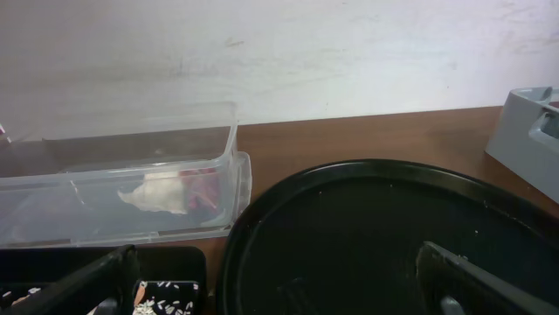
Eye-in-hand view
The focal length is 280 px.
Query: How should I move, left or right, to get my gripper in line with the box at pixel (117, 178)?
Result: left
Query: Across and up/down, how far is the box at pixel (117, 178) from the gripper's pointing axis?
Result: 16.6cm to the left, 7.4cm down
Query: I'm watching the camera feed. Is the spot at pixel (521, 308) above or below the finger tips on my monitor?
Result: below
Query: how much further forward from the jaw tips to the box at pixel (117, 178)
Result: approximately 17.8cm
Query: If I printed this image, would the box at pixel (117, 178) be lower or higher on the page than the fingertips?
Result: higher
